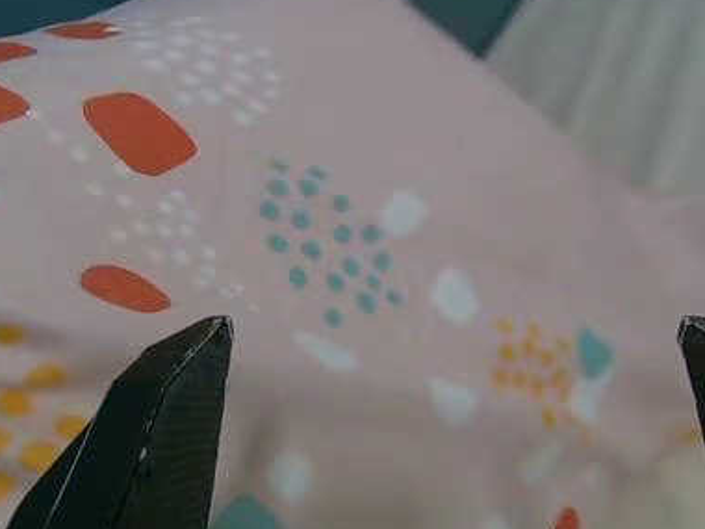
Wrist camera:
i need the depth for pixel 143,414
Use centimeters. Roughly 8.5 centimetres
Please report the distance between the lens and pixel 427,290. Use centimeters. Roughly 26.1 centimetres
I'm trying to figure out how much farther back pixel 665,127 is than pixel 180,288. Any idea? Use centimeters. Roughly 35.9 centimetres
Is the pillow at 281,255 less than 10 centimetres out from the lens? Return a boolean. False
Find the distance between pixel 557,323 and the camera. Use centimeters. Roughly 30.0 centimetres
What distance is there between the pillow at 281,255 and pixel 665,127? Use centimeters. Roughly 43.4 centimetres
